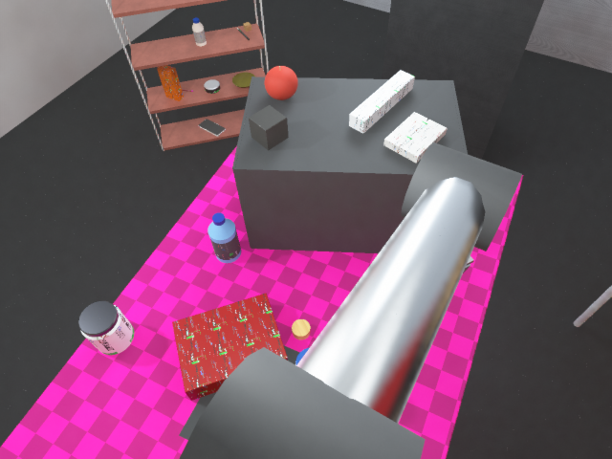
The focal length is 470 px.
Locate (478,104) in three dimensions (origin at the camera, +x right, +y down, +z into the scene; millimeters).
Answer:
(820, -593, 2211)

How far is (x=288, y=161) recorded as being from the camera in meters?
1.015

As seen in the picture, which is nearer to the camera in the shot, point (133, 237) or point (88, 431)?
point (88, 431)

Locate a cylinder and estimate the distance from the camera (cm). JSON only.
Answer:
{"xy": [300, 329], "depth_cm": 109.4}

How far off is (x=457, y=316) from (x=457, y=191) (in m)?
0.778

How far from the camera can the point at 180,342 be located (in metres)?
1.040

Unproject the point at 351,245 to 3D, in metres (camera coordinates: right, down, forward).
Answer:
(0.118, 0.041, 1.213)

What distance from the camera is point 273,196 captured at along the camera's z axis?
1.072 meters

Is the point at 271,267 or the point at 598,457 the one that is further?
the point at 598,457

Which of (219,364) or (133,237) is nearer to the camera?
(219,364)

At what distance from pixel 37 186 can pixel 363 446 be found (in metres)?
2.829

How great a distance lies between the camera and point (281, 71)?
1.083 metres

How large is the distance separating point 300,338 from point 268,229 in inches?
11.18

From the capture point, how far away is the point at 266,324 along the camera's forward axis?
1.060m

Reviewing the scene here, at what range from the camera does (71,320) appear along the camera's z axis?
6.866ft

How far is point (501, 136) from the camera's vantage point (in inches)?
106.73

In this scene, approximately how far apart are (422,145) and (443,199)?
2.061ft

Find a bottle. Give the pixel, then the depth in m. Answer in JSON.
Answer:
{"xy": [224, 238], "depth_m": 1.145}

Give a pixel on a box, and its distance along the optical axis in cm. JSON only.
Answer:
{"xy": [381, 101], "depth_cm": 106.7}

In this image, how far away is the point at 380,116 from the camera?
108.0cm
